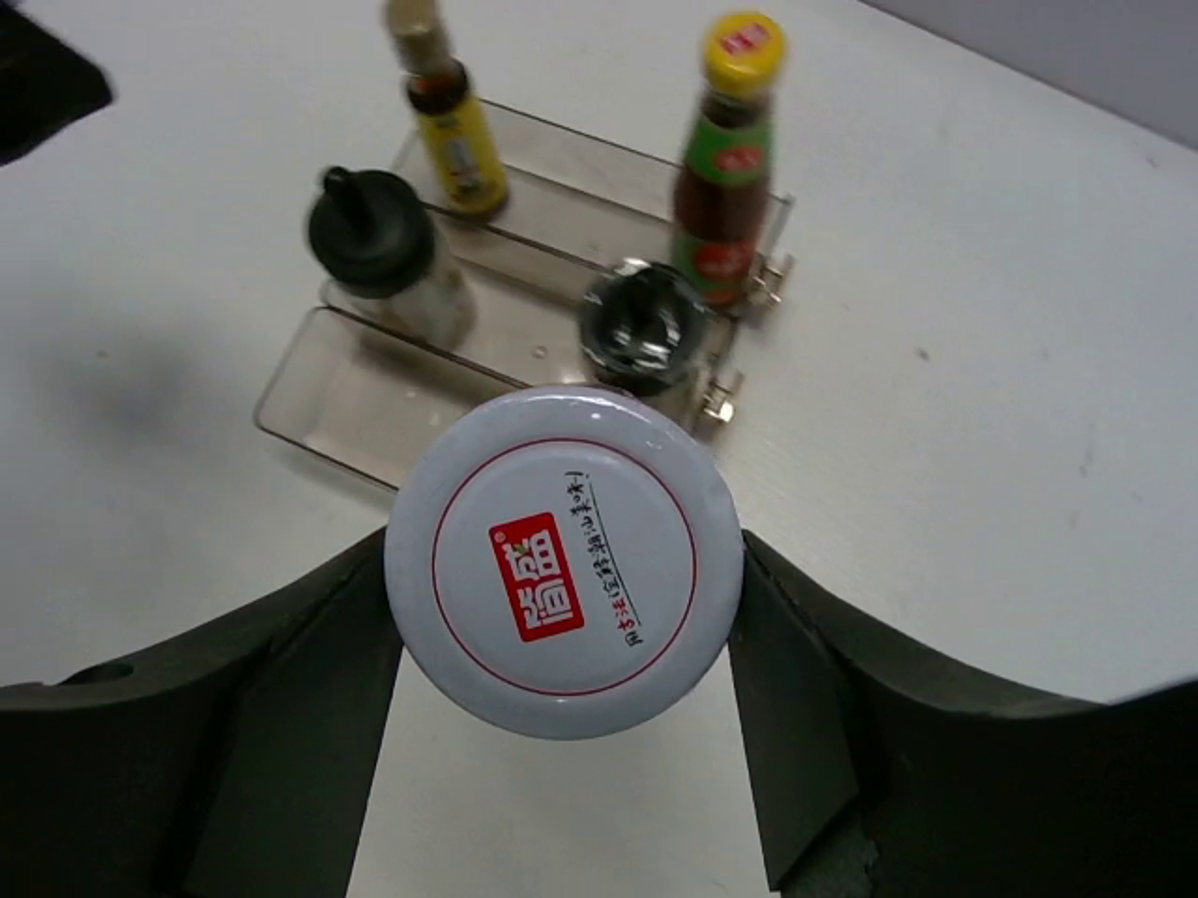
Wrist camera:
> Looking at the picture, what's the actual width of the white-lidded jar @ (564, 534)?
My estimate is 5.9 cm.
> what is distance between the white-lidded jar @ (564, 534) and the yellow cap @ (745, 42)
About 24.6 cm, straight-line.
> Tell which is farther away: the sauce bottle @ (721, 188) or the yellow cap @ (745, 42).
It would be the sauce bottle.
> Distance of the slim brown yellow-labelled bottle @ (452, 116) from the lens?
39.3 cm.
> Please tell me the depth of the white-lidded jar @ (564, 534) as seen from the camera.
Around 12.1 cm.
